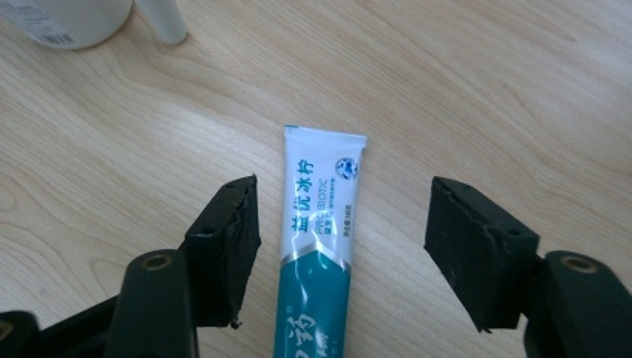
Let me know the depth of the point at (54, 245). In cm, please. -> 17.0 centimeters.
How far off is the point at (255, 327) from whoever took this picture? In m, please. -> 0.165 meters.
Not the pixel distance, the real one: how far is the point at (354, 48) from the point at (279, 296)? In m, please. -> 0.153 meters.
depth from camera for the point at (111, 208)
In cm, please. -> 17.6 centimeters.
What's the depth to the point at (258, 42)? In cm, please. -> 20.3 centimeters.
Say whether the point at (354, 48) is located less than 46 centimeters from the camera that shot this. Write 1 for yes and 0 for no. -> 1
